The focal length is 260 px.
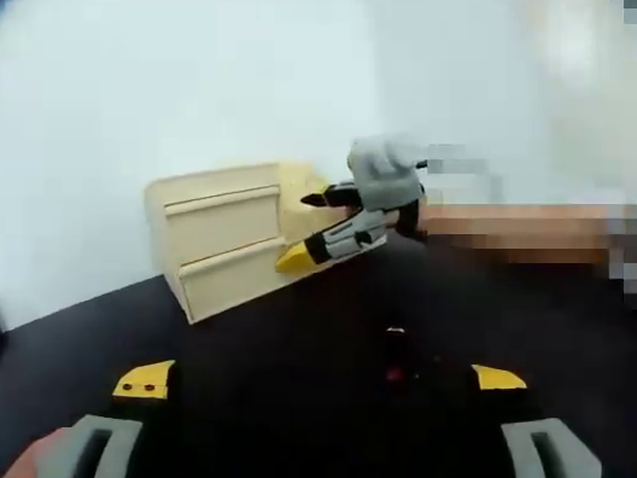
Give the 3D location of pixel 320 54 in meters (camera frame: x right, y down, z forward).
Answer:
(0.004, -0.492, 0.554)

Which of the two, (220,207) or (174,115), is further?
(174,115)

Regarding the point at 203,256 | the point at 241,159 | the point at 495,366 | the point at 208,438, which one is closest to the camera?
the point at 208,438

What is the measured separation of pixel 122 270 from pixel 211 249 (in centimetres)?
23.8

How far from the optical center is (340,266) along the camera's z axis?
14.17 inches

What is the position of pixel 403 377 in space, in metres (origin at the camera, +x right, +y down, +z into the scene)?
(0.058, 0.093, 0.148)

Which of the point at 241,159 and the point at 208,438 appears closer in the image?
the point at 208,438

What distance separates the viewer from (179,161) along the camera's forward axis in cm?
37.5

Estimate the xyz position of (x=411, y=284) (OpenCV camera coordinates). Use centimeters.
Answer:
(11.0, 5.2, 28.4)

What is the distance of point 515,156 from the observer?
1.701 ft

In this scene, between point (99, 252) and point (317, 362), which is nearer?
point (317, 362)

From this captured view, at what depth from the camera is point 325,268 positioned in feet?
1.157

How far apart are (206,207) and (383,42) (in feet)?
2.754

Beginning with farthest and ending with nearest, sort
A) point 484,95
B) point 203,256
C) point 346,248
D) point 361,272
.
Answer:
point 484,95 > point 361,272 > point 346,248 > point 203,256

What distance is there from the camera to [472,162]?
0.618m

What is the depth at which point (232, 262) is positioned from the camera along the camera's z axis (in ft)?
0.837

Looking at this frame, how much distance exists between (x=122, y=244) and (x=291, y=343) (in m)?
0.331

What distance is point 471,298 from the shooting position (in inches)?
9.17

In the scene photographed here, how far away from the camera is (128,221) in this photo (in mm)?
328

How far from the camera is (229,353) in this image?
0.614 ft

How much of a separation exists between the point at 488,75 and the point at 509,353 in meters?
0.728

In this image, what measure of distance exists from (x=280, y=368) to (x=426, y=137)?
0.756 meters

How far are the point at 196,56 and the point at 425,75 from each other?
637 mm
